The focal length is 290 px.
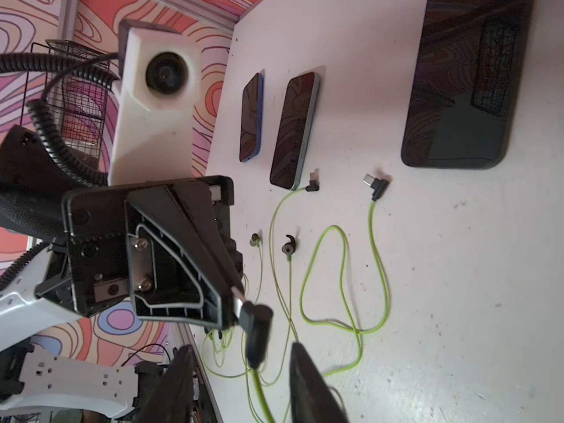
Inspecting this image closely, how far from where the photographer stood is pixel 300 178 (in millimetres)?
399

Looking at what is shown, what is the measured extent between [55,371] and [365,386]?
420 millimetres

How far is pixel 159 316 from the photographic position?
0.150 m

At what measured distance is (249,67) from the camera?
23.55 inches

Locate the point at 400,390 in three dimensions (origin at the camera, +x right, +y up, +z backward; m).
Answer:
(0.090, -0.129, -0.253)

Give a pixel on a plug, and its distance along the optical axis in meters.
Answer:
(254,326), 0.106 meters

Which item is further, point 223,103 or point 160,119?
point 223,103

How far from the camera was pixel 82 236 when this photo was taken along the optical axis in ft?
0.469

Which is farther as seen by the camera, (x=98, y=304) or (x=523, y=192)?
(x=523, y=192)

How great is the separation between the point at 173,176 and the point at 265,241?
11.30 inches

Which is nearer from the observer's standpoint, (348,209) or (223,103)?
(348,209)

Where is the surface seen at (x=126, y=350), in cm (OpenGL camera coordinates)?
(-44.8, -36.9, -80.8)

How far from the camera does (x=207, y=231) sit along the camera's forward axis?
0.444 ft

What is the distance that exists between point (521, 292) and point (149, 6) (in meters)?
0.846

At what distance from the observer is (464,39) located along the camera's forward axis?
0.774ft

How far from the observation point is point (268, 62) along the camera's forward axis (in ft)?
1.740

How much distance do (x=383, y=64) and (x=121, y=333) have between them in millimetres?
868

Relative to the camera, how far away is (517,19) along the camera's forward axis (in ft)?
0.689
